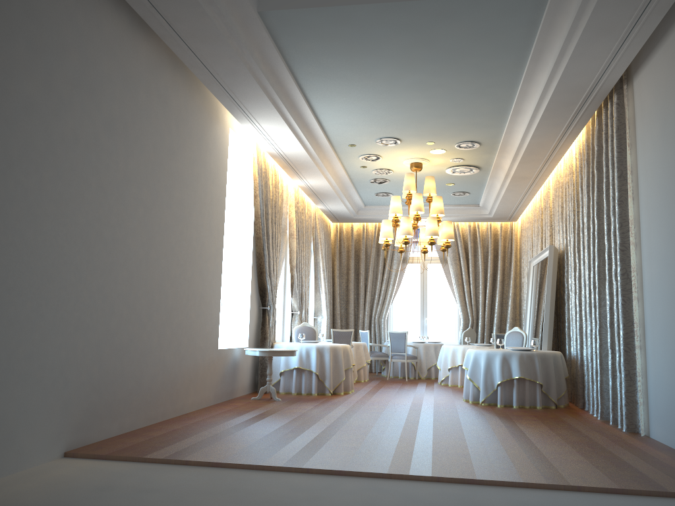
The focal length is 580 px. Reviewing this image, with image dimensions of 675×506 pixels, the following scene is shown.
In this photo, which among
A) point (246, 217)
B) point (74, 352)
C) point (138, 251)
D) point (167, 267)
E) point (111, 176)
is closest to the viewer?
point (74, 352)

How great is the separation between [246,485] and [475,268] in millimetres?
12326

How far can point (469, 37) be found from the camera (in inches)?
255

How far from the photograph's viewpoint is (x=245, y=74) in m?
6.95

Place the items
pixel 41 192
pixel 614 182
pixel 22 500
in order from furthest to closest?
pixel 614 182 → pixel 41 192 → pixel 22 500

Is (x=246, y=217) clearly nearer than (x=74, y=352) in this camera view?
No

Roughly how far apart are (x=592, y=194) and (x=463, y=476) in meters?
5.34

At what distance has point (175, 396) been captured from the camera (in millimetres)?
6986

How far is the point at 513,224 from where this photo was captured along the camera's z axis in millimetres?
15541

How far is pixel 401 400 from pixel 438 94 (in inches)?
184

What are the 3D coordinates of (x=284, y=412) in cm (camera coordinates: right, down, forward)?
(-69, 208, 763)

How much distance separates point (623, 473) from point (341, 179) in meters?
8.71

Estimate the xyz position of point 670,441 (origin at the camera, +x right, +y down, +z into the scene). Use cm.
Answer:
(333, 189, 585)

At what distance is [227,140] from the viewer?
8712mm

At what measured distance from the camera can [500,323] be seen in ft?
50.5

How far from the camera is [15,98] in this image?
432cm

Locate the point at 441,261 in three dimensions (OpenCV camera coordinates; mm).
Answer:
(2806, 223, 15798)

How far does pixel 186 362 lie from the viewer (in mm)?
7279

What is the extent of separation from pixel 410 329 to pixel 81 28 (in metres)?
18.6

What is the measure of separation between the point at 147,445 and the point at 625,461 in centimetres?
422

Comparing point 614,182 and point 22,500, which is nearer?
point 22,500

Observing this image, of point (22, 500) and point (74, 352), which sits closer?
point (22, 500)

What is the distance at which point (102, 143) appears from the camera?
5.44m
